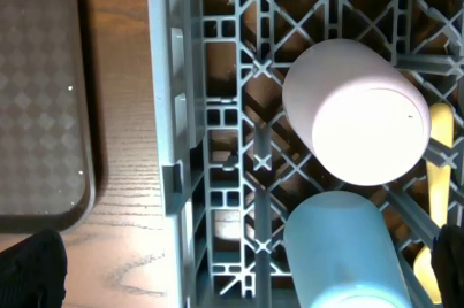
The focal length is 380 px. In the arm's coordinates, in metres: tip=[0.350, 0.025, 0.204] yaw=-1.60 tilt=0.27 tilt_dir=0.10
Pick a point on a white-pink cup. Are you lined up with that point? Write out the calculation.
White-pink cup: at (366, 113)
Going straight down, the gripper lands at: (252, 128)
Error right in the image ≈ 0.054 m
Error up in the image ≈ 0.027 m
Image right, in the arm's axes = (cos(yaw), sin(yaw)) = (cos(-1.60), sin(-1.60)) = (-0.029, -1.000)
Image up, in the arm's axes = (-sin(yaw), cos(yaw)) = (1.000, -0.029)
Move = error right × image right + error up × image up = 0.054 × (-0.029, -1.000) + 0.027 × (1.000, -0.029) = (0.025, -0.055) m
Goal = tip + move = (0.350, 0.025) + (0.025, -0.055) = (0.375, -0.030) m
Length of the move = √(0.025² + (-0.055)²) = 0.060 m
Lined up (within 0.02 m)? 0.060 ≥ 0.02, so no
